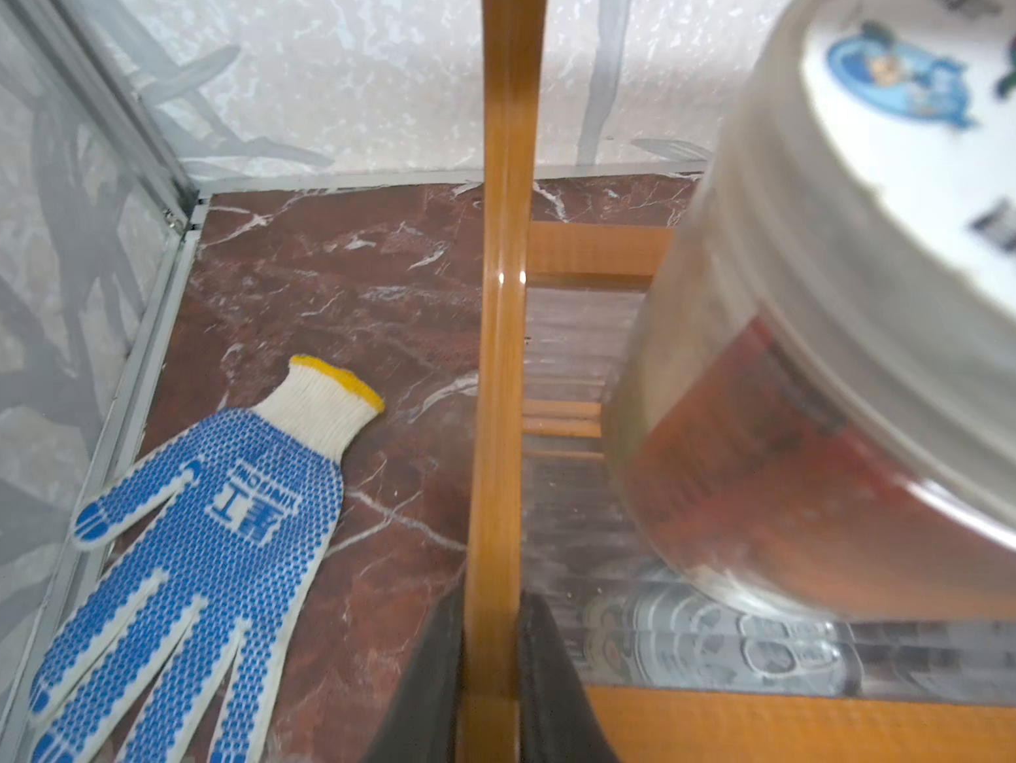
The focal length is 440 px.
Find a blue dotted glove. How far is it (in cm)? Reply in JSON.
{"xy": [190, 542], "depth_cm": 24.7}
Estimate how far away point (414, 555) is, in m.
0.25
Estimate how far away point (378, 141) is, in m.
0.40
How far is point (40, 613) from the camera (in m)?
0.27
